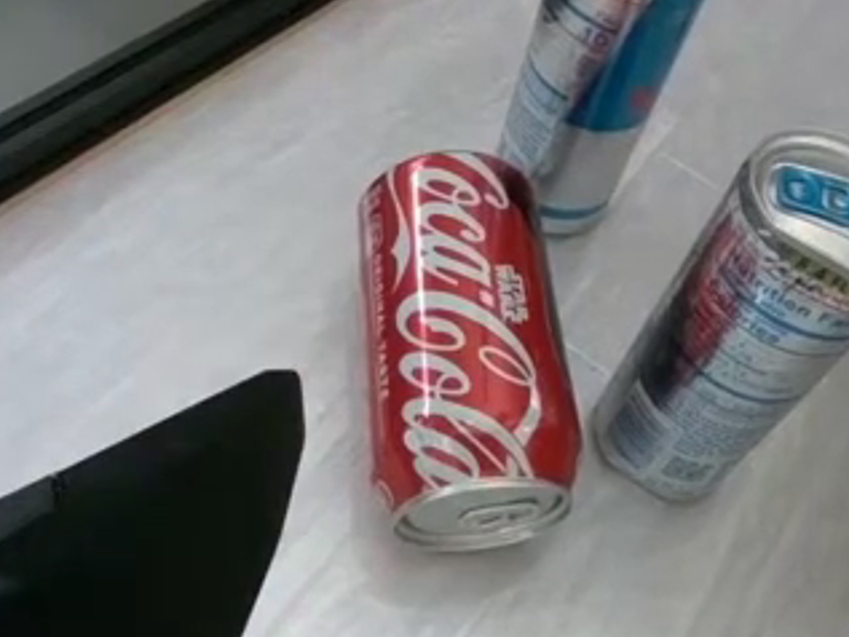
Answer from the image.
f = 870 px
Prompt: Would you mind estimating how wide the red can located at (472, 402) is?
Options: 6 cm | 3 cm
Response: 6 cm

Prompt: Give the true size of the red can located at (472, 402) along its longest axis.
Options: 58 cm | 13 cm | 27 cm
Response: 13 cm

